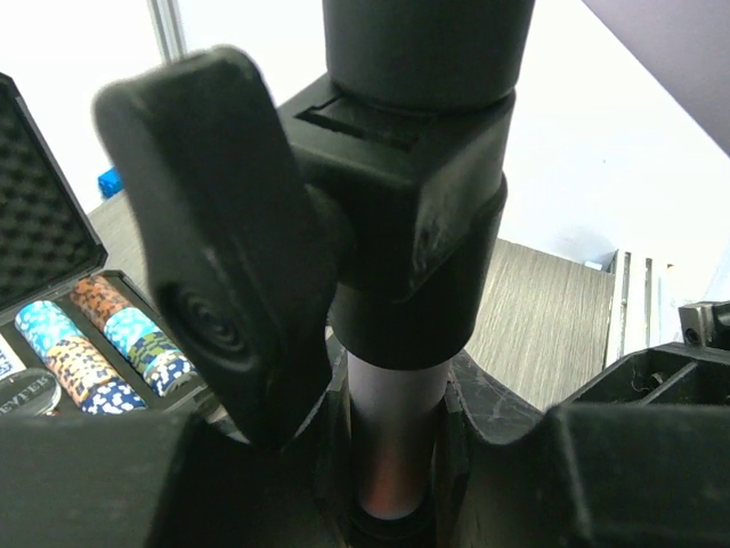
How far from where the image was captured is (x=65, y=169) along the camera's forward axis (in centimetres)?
69.2

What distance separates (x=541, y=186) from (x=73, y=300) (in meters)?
0.58

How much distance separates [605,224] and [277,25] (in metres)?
0.54

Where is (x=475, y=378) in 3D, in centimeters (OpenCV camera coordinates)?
(2.2, 2.1, 9.6)

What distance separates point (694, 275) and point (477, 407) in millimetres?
724

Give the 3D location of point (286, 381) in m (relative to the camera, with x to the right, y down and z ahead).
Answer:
(-0.009, 0.013, 0.061)

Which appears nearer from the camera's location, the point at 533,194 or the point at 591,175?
the point at 591,175

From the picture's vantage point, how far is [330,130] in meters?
0.06

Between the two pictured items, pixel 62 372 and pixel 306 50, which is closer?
pixel 62 372

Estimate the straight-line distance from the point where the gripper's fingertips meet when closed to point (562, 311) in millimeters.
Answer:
518

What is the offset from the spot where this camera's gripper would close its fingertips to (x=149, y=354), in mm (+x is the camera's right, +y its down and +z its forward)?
(-202, 54, 313)

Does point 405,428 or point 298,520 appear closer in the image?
point 298,520

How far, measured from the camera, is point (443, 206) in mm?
62

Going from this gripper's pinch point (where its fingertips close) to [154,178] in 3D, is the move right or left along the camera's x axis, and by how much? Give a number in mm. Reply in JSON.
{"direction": "left", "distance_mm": 26}

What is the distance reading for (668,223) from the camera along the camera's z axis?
0.63 m

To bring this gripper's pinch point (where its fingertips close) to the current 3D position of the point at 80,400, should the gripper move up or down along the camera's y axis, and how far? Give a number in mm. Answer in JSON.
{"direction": "down", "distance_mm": 87}

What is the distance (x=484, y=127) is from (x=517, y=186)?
0.67 metres

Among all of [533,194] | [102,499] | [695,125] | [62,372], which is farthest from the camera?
[533,194]

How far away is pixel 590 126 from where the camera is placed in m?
0.60

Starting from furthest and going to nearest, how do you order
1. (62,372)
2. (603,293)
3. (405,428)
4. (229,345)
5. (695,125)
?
(603,293) → (695,125) → (62,372) → (405,428) → (229,345)

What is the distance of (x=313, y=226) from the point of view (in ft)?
0.18

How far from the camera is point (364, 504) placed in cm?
11.3

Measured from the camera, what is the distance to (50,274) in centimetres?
54.0

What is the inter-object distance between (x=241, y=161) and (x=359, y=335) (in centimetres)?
4.2

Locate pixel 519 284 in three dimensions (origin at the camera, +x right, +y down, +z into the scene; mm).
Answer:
(204, 14, 636)

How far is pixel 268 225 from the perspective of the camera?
1.98 inches

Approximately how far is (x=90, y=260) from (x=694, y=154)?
2.324ft
